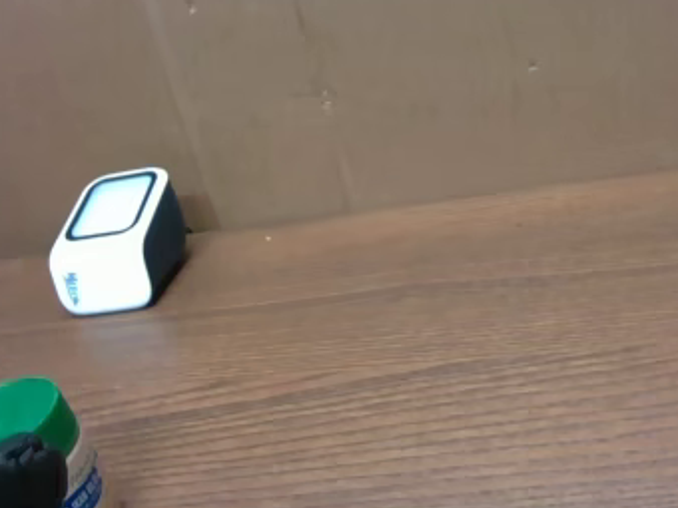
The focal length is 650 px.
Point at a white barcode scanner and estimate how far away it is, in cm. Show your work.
Pixel: (118, 252)
Edges: (51, 253), (183, 231)
Apparent size = sqrt((183 - 51)^2 + (253 - 231)^2) = 134 px
Actual size ≈ 11.5 cm
Distance = focal length * actual size / apparent size = 650 * 11.5 / 134 = 55.8 cm
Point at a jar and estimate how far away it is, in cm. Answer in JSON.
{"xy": [22, 405], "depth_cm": 31.1}
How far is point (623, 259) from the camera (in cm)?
47.6
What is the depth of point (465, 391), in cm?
38.2
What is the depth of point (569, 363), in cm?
38.5
